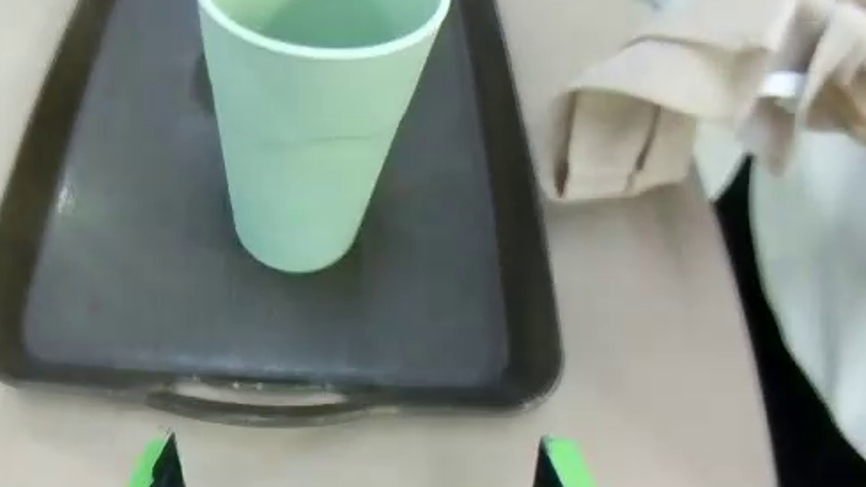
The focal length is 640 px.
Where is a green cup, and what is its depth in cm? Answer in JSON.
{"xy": [321, 78], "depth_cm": 19.1}
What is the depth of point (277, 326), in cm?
30.9
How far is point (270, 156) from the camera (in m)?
0.234
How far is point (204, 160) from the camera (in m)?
0.349
